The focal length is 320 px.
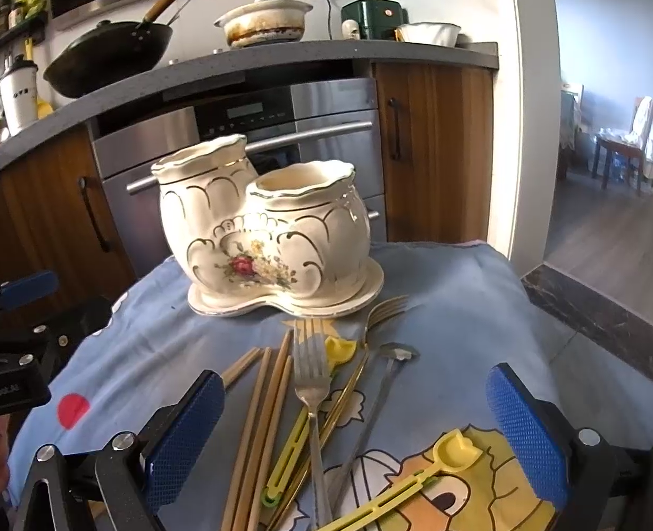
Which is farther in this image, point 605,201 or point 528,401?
point 605,201

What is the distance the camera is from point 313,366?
0.226 meters

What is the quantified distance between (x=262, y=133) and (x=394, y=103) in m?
0.315

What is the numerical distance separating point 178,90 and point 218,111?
15.3cm

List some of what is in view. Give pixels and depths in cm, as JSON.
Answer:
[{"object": "small steel spoon", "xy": [381, 396], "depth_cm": 19.5}, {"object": "gold fork", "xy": [356, 370], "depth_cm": 20.9}, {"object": "cream ceramic holder", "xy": [267, 233], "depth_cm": 22.4}, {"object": "blue cartoon cloth", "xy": [461, 311], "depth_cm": 25.0}, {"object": "steel fork", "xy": [312, 390], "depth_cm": 19.8}, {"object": "pot", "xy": [264, 22], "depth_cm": 63.8}]

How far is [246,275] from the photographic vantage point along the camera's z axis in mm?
255

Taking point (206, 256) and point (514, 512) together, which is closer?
point (514, 512)

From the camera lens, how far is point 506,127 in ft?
2.620

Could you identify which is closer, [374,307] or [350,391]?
[350,391]

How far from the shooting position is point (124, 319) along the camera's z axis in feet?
0.985

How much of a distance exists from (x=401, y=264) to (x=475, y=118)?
74.3cm

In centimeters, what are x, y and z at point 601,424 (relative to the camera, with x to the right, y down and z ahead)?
(66.5, 38.5, 50.0)

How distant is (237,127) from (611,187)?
2.898 m

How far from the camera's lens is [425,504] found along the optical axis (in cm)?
12.7

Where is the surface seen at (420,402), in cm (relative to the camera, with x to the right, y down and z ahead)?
(5.9, 8.7, 18.5)

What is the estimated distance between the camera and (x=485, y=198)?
0.956 m

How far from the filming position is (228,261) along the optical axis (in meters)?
0.243

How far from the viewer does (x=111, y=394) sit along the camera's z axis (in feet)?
0.699
